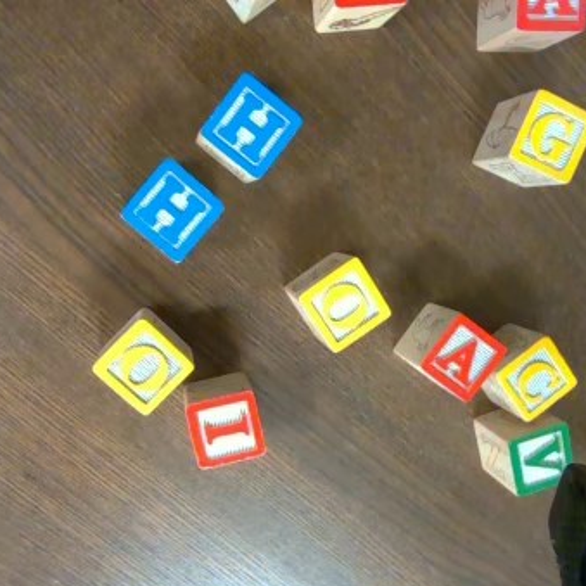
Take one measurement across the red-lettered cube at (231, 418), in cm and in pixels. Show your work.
Actual size ≈ 3.0 cm
Edges: (189, 428), (258, 413)
Size in pixels = sqrt((258 - 189)^2 + (428 - 413)^2) = 71 px
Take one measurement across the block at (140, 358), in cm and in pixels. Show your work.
Actual size ≈ 3.2 cm
Edges: (116, 334), (171, 389)
Size in pixels = sqrt((171 - 116)^2 + (389 - 334)^2) = 78 px
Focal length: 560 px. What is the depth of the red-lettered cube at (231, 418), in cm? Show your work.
Depth = focal length * actual size / size in pixels = 560 * 3.0 / 71 = 23.7 cm
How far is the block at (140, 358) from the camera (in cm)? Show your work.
Depth = focal length * actual size / size in pixels = 560 * 3.2 / 78 = 23.0 cm
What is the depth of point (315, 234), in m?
0.260
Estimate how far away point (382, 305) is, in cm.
23.7
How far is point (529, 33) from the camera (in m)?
0.228
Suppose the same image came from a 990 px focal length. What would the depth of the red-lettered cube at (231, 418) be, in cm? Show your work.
Depth = focal length * actual size / size in pixels = 990 * 3.0 / 71 = 41.8 cm
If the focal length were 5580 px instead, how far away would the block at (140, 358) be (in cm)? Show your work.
Depth = focal length * actual size / size in pixels = 5580 * 3.2 / 78 = 228.9 cm
